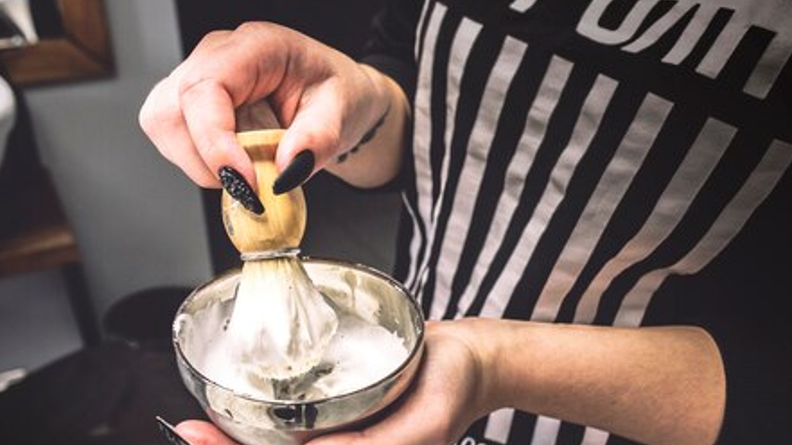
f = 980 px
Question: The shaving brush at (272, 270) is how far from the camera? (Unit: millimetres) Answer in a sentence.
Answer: The distance from the camera to the shaving brush at (272, 270) is 376 millimeters.

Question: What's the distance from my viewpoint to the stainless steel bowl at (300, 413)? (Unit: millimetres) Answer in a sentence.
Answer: The distance between the lens and the stainless steel bowl at (300, 413) is 360 millimeters.

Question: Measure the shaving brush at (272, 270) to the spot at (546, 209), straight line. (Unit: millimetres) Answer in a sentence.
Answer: A straight line from the shaving brush at (272, 270) to the spot at (546, 209) would be 196 millimeters long.

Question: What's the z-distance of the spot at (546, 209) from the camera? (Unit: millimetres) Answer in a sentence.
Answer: The estimated depth of the spot at (546, 209) from the camera is 516 millimeters.

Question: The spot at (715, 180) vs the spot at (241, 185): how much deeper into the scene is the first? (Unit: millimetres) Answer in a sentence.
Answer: Along the depth axis, the spot at (715, 180) lies beyond the spot at (241, 185) by 93 millimeters.

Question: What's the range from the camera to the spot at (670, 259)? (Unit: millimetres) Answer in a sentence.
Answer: The z-distance from the camera to the spot at (670, 259) is 475 millimeters.

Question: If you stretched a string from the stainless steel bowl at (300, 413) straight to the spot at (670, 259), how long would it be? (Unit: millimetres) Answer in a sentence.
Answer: Taking depth into account, the stainless steel bowl at (300, 413) and the spot at (670, 259) are 216 millimeters apart.

